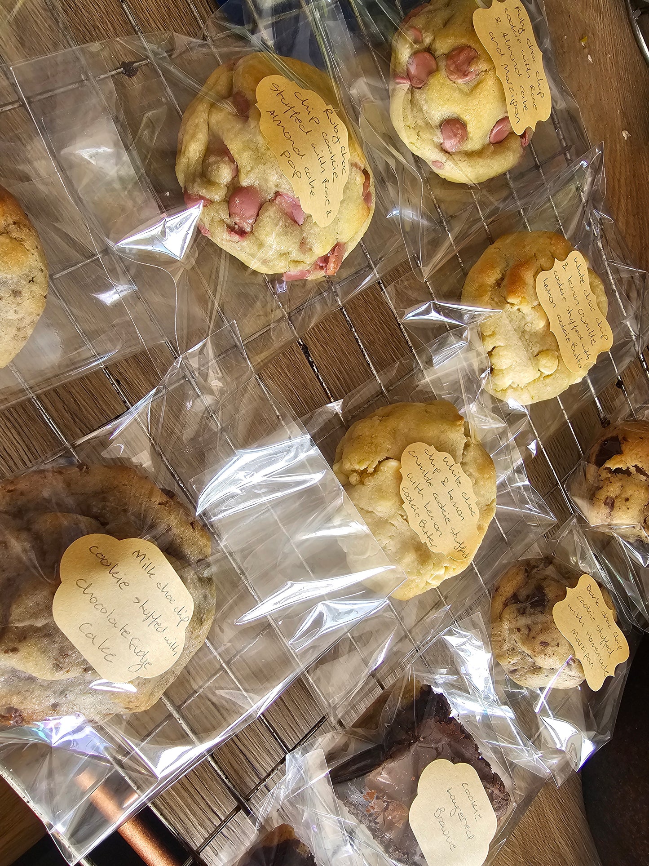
The golden baked cookie near <260, 179> less wide than 200 millimetres? Reply YES or NO.

YES

width of the white chocolate chip cookie near <383, 483>? Answer in a sentence.

The breadth of the white chocolate chip cookie near <383, 483> is about 87 millimetres.

So how far away from us is the golden baked cookie near <260, 179> in this picture? Answer in a sentence.

The scene depth at the golden baked cookie near <260, 179> is 353 millimetres.

